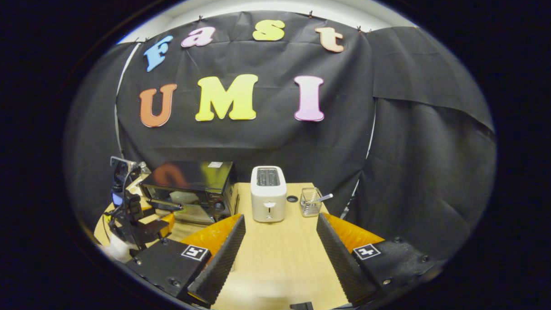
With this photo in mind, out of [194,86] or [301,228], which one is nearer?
[301,228]

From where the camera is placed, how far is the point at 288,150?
792 millimetres

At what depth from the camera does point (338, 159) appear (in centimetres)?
83.7

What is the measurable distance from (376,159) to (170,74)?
135.7cm

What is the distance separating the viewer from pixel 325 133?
783 millimetres

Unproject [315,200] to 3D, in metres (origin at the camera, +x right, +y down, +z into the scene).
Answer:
(0.152, 0.194, 0.510)

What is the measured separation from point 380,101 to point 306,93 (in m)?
0.471

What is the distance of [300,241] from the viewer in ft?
1.272

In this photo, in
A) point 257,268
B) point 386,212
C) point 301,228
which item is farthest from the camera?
point 386,212

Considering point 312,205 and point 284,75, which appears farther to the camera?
point 284,75

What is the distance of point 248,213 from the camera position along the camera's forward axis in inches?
20.58

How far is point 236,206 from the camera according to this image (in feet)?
1.734

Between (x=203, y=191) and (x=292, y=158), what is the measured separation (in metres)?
0.544

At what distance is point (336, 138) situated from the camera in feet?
2.628

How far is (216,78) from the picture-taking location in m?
0.643

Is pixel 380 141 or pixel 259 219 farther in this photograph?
pixel 380 141

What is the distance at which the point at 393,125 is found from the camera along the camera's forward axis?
0.576 metres

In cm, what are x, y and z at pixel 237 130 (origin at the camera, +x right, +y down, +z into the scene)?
(-19.8, -14.9, 73.5)

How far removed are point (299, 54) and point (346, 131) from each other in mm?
591

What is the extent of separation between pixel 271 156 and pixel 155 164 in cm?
76.7

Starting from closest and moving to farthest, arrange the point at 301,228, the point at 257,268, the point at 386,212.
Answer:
the point at 257,268
the point at 301,228
the point at 386,212

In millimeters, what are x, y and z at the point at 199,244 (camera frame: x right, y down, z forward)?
(-54, 72, 73)

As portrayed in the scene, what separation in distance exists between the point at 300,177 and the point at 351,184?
0.403 m
